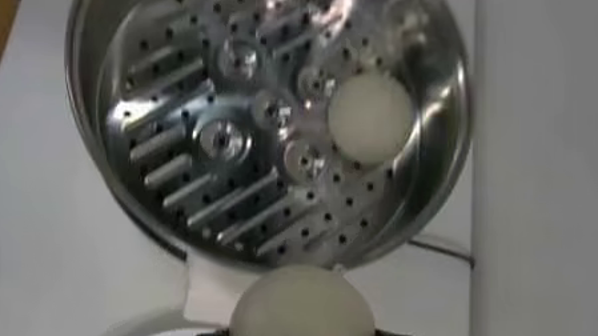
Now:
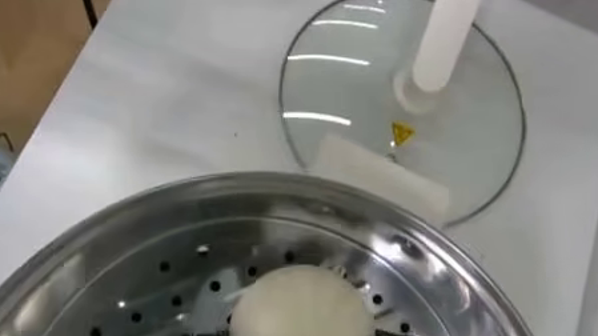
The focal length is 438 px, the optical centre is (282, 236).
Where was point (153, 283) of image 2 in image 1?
[174, 10]
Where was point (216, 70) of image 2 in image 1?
out of view
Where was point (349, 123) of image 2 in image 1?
out of view
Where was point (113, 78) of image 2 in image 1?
out of view
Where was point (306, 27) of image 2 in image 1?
out of view
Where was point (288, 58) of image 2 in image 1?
out of view
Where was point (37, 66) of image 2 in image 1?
out of view
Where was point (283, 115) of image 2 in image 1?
out of view
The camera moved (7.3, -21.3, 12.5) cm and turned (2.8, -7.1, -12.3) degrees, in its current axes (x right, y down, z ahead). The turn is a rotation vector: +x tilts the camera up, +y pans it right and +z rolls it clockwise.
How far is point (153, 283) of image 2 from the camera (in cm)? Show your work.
Same point in image 1: (174, 10)
Lens distortion: small
Without the rotation = (174, 10) rotated by (-2.8, 7.1, 12.3) degrees = (278, 28)
Disparity in y = 28 - 283 = -255 px
Pixels from centre = 28 - 236 = -208 px
Depth = (focal length · move down - pixels from centre · move ahead) / disparity = (438 · (-21.3) - (-208) · 12.5) / (-255) = (-9329.4 - (-2600)) / (-255) = -6729.4 / (-255) = 26.4 cm
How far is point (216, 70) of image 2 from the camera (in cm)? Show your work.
Same point in image 1: out of view, so can't triangulate
Depth ≈ 47.1 cm
